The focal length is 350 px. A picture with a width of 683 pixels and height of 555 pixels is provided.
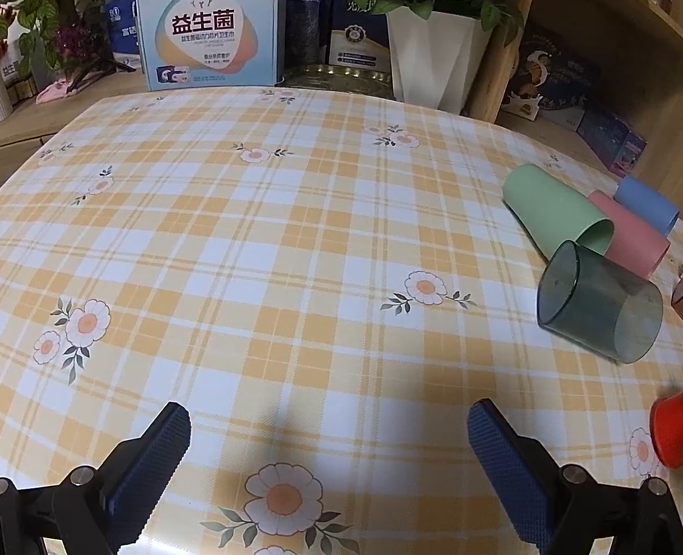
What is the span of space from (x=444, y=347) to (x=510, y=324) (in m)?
0.06

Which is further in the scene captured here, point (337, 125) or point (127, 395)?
point (337, 125)

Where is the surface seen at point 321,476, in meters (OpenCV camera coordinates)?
(-0.009, 0.099, 0.153)

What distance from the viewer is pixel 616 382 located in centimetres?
20.4

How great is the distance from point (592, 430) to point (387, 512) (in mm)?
159

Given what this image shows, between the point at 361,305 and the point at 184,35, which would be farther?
the point at 184,35

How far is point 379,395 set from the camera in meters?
0.19

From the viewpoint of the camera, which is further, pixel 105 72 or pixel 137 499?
pixel 105 72

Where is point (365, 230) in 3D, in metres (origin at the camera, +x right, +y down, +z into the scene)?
(0.019, -0.037, 0.272)

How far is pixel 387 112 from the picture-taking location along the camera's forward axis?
0.45 m

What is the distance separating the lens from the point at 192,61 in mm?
509

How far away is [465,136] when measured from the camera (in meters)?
0.43

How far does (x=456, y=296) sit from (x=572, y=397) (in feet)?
0.38

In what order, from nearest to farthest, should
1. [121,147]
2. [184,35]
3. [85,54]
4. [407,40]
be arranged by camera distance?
[121,147] < [407,40] < [184,35] < [85,54]

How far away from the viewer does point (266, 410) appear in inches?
6.78

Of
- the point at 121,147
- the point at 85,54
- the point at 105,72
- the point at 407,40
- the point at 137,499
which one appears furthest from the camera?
the point at 105,72

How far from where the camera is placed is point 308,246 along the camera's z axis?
0.834 feet

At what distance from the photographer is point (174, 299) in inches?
8.30

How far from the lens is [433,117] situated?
454 mm

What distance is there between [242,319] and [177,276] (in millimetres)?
62

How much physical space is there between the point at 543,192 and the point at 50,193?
1.665 ft

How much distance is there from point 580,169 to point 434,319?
0.46 meters

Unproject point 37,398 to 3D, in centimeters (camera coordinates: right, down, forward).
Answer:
(-19.6, 7.3, 14.7)
